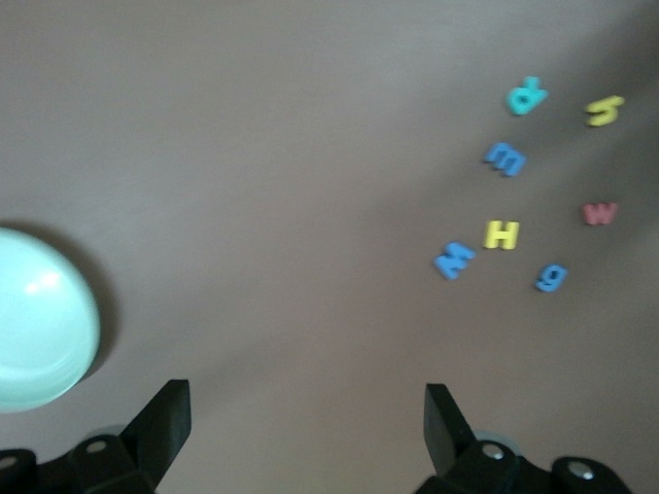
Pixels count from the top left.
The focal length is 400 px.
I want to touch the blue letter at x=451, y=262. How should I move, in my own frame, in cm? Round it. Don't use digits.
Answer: Right fourteen centimetres, then up two centimetres, then forward twenty-nine centimetres
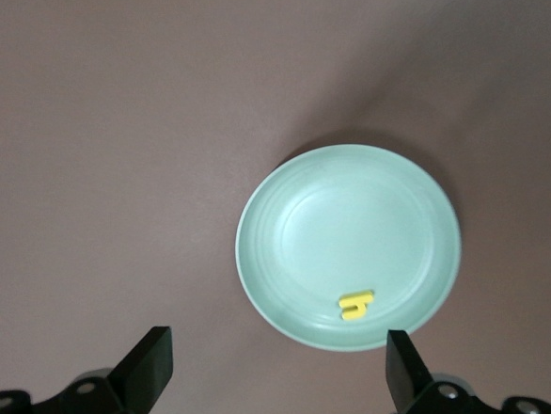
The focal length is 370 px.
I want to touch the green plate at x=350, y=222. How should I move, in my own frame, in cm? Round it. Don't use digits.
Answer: Right five centimetres, then up three centimetres, then forward eighteen centimetres
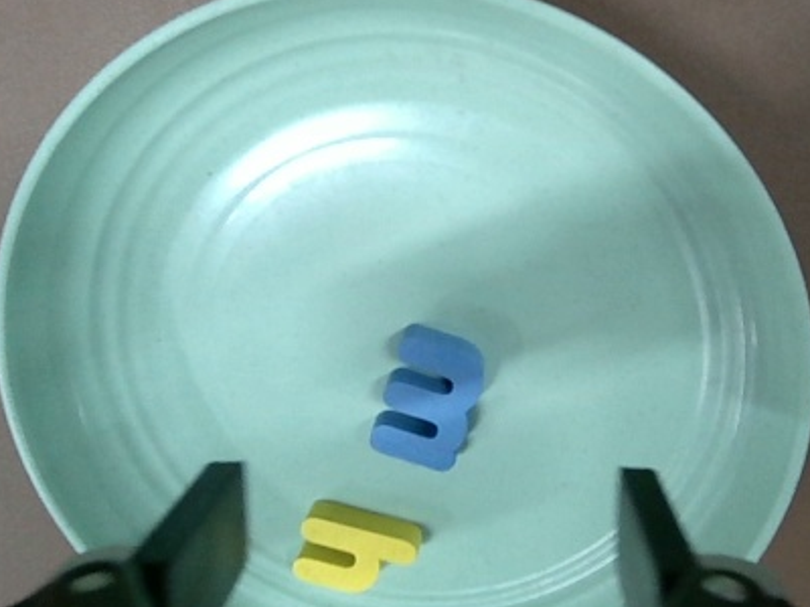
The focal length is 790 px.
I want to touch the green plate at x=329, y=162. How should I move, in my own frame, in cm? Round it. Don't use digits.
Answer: Left three centimetres, then up seven centimetres, then forward four centimetres
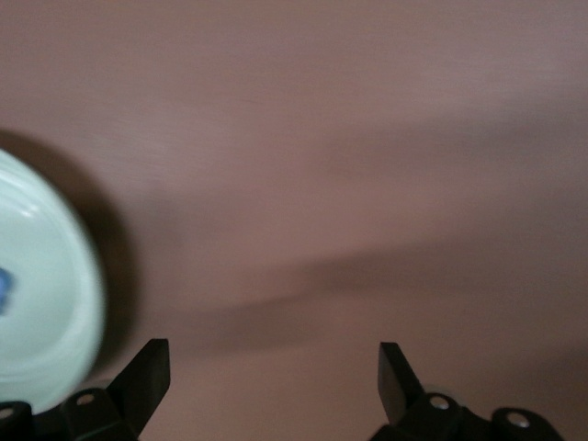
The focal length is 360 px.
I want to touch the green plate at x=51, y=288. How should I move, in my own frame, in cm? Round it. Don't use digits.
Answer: Left sixteen centimetres, then up one centimetre, then forward eight centimetres
